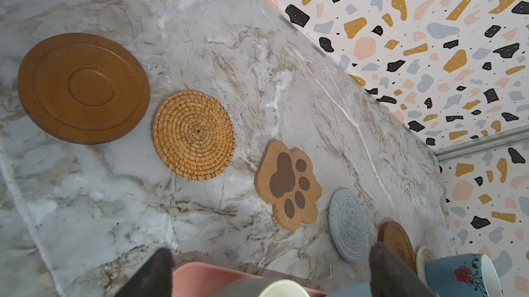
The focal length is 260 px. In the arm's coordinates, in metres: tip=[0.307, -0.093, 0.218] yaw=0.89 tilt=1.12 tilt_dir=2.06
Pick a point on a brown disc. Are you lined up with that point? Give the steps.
Brown disc: pixel (84, 87)
Spot straight below the gripper: (117, 272)
Offset right in the picture ≈ -0.070 m
Offset up in the picture ≈ 0.149 m
Picture right, in the arm's axes = (cos(yaw), sin(yaw)) = (cos(0.89), sin(0.89)) = (0.629, 0.777)
Picture up, in the arm's axes = (-sin(yaw), cos(yaw)) = (-0.777, 0.629)
Move = offset right · picture right + offset up · picture up = -0.070 · (0.629, 0.777) + 0.149 · (-0.777, 0.629) = (-0.160, 0.039) m
Target = tip + move = (0.307, -0.093) + (-0.160, 0.039) = (0.147, -0.054) m
Distance to move = √((-0.160)² + 0.039²) = 0.165 m
Lined up (within 0.02 m)? 0.165 ≥ 0.02, so no
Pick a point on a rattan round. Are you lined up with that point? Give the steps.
Rattan round: pixel (193, 134)
Spot straight below the gripper: (117, 272)
Offset right in the picture ≈ 0.047 m
Offset up in the picture ≈ 0.136 m
Picture right, in the arm's axes = (cos(yaw), sin(yaw)) = (cos(0.89), sin(0.89)) = (0.629, 0.777)
Picture up, in the arm's axes = (-sin(yaw), cos(yaw)) = (-0.777, 0.629)
Move = offset right · picture right + offset up · picture up = 0.047 · (0.629, 0.777) + 0.136 · (-0.777, 0.629) = (-0.076, 0.122) m
Target = tip + move = (0.307, -0.093) + (-0.076, 0.122) = (0.231, 0.029) m
Distance to move = √((-0.076)² + 0.122²) = 0.144 m
Lined up (within 0.02 m)? 0.144 ≥ 0.02, so no
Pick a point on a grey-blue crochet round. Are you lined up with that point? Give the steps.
Grey-blue crochet round: pixel (348, 225)
Spot straight below the gripper: (117, 272)
Offset right in the picture ≈ 0.334 m
Offset up in the picture ≈ 0.062 m
Picture right, in the arm's axes = (cos(yaw), sin(yaw)) = (cos(0.89), sin(0.89)) = (0.629, 0.777)
Picture up, in the arm's axes = (-sin(yaw), cos(yaw)) = (-0.777, 0.629)
Move = offset right · picture right + offset up · picture up = 0.334 · (0.629, 0.777) + 0.062 · (-0.777, 0.629) = (0.162, 0.299) m
Target = tip + move = (0.307, -0.093) + (0.162, 0.299) = (0.469, 0.206) m
Distance to move = √(0.162² + 0.299²) = 0.340 m
Lined up (within 0.02 m)? 0.340 ≥ 0.02, so no
